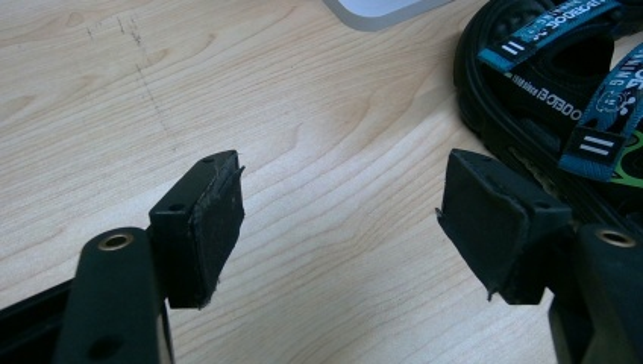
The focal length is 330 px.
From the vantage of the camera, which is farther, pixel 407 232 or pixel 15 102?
pixel 15 102

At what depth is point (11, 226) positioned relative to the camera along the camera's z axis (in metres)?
0.16

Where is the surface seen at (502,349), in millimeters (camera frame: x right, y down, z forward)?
(84, 78, 152)

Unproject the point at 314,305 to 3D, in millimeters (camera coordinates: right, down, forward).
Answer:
(-3, 58, 156)

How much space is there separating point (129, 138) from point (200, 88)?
5.2 centimetres

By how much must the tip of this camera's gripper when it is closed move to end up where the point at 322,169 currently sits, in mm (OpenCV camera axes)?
(-4, -3, 80)

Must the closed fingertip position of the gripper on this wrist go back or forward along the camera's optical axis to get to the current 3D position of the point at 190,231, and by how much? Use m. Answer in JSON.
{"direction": "back", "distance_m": 0.036}

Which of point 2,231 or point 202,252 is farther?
point 2,231

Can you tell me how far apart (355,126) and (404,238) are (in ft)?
0.24

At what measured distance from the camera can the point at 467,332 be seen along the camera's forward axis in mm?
154

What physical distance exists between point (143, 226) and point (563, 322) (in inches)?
6.83

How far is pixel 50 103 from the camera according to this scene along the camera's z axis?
7.76 inches

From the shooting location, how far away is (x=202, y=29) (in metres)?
0.23

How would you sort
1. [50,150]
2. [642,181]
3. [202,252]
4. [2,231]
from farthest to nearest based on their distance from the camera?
[50,150] → [2,231] → [642,181] → [202,252]

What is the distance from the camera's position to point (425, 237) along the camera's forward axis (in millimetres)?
173

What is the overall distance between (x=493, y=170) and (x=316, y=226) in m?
0.10

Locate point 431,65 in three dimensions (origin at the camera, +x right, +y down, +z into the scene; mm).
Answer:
(76, -80, 227)

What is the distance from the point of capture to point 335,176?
0.19 m

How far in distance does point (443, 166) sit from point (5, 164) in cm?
24.4

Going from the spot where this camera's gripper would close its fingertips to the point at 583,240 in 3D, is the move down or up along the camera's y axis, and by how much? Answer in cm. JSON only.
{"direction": "down", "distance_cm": 1.7}

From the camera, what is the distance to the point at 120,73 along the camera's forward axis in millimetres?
210

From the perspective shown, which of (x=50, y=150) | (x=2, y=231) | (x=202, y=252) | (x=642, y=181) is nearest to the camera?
(x=202, y=252)

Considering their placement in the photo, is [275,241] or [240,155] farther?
[240,155]

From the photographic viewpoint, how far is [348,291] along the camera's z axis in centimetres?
15.9

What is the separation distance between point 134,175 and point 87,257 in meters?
0.13

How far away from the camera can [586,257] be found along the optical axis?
6.3 cm

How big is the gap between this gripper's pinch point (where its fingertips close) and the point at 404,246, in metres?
0.08
